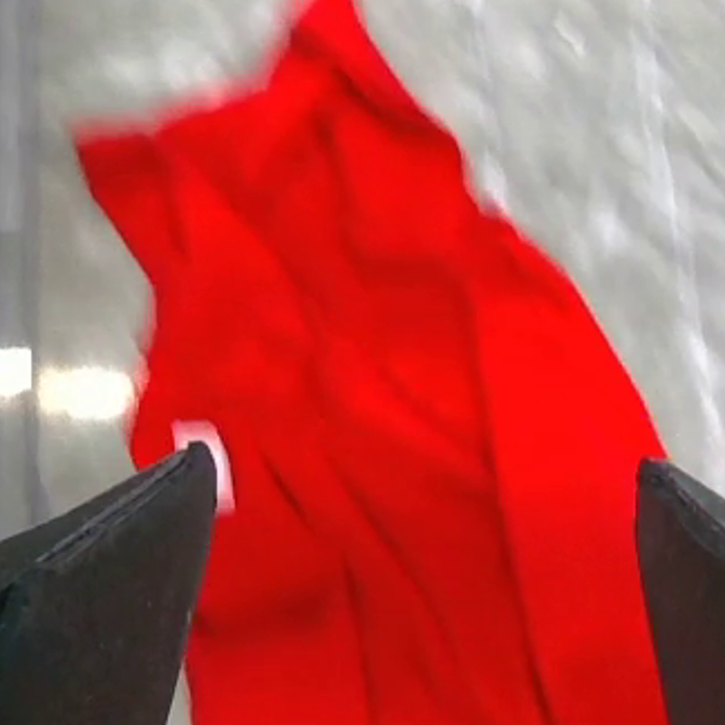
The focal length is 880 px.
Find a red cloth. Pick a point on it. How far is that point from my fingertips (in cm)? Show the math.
Where the fingertips would meet: pixel (422, 474), depth ≈ 14.9 cm
Red cloth: pixel (428, 712), depth ≈ 39.7 cm
Forward = object depth − fingertip depth = 39.7 − 14.9 = 24.8 cm
Right of the fingertips ≈ -0.7 cm
Down from the fingertips ≈ 13.8 cm
Total distance = √(forward² + right² + down²) = √(24.8² + (-0.7)² + 13.8²) = 28.4 cm
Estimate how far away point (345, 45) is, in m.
0.406
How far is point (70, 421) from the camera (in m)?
0.362
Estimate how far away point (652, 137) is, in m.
0.472
